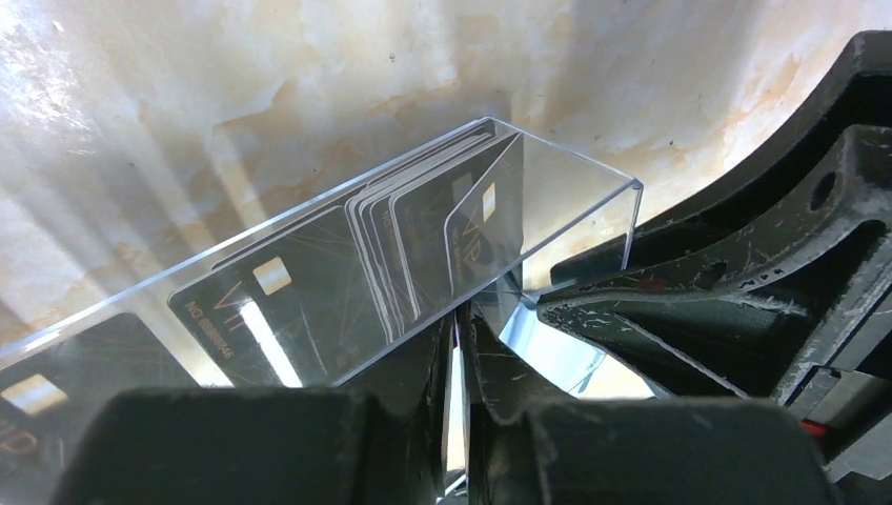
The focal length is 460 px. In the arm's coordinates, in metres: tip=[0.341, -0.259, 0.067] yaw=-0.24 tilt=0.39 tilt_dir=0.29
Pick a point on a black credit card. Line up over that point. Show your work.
Black credit card: at (57, 372)
Going straight down, the gripper lands at: (412, 226)
Offset right in the image ≈ -0.134 m
Offset up in the image ≈ -0.024 m
Image right, in the arm's axes = (cos(yaw), sin(yaw)) = (cos(-0.24), sin(-0.24)) = (0.971, -0.238)
Image up, in the arm's axes = (-sin(yaw), cos(yaw)) = (0.238, 0.971)
Move = offset right × image right + offset up × image up = -0.134 × (0.971, -0.238) + (-0.024) × (0.238, 0.971) = (-0.136, 0.009) m
New position = tip + move = (0.341, -0.259) + (-0.136, 0.009) = (0.205, -0.250) m
Distance to move = √((-0.136)² + 0.009²) = 0.136 m
Lined up to begin with (within 0.02 m)? 0.136 ≥ 0.02, so no
